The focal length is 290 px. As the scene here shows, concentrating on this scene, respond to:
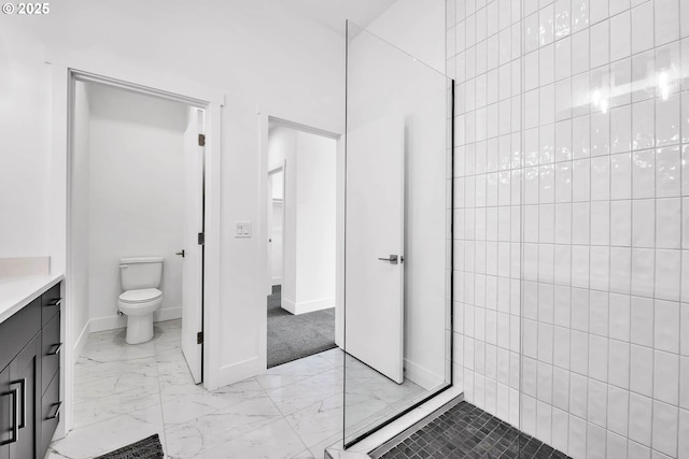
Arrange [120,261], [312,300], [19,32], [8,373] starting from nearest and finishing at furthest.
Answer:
[8,373], [19,32], [120,261], [312,300]

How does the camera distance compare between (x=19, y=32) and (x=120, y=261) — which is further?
(x=120, y=261)

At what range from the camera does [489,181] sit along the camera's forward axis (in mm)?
1651

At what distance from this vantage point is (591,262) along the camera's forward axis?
1166 mm

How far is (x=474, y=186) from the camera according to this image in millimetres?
1728

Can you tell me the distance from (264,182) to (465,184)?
136 cm

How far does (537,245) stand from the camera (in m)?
1.38

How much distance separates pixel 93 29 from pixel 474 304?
8.47 feet

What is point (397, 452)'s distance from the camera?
1.33m

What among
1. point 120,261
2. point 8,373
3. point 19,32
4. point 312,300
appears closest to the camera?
point 8,373

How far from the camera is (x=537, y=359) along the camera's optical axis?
1.38 meters

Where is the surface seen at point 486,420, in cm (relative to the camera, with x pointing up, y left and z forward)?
(-101, -75, 156)

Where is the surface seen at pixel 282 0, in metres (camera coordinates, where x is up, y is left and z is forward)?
(1.72, 0.47, 2.21)

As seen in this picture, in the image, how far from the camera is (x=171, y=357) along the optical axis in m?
2.39

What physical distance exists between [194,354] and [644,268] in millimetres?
2400

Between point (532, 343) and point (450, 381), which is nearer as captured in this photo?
point (532, 343)

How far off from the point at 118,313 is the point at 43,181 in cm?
208

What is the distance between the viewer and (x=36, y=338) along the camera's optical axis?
3.76 ft

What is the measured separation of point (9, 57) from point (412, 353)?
8.34ft

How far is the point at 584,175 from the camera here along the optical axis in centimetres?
117

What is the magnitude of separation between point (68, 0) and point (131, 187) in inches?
77.8

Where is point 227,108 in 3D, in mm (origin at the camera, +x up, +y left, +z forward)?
(815, 783, 1973)

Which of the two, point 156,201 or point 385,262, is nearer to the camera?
point 385,262
